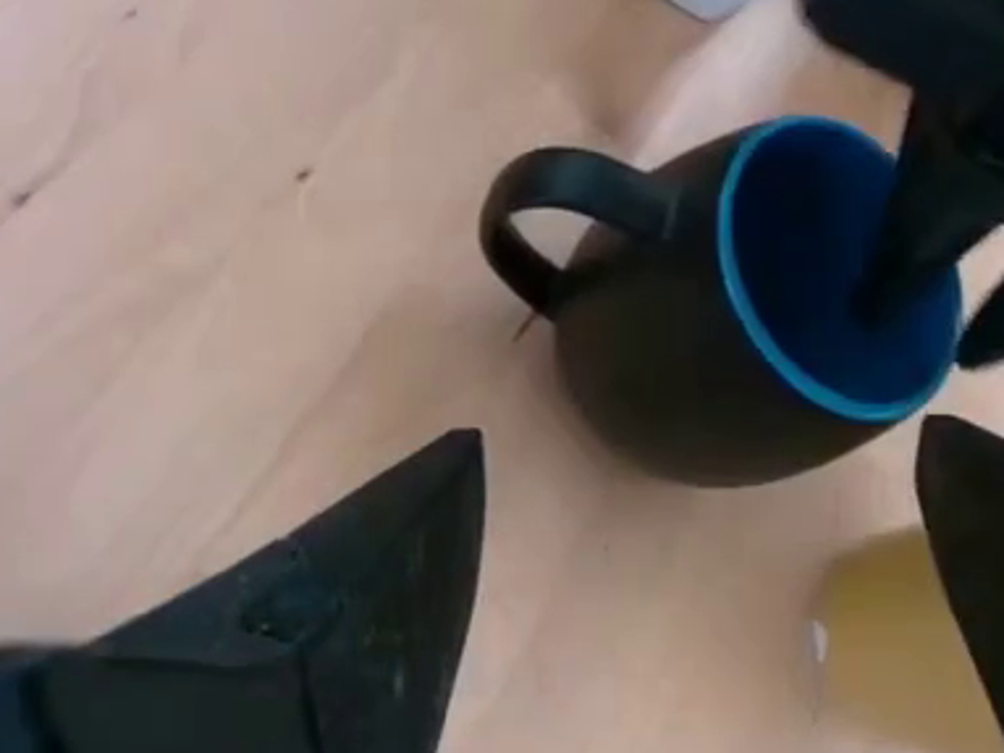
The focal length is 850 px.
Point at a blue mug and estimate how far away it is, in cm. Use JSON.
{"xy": [732, 379], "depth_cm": 21.0}
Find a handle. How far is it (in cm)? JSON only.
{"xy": [564, 177], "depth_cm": 21.1}
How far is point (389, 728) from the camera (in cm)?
7.3
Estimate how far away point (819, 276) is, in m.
0.27
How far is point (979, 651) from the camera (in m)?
0.09
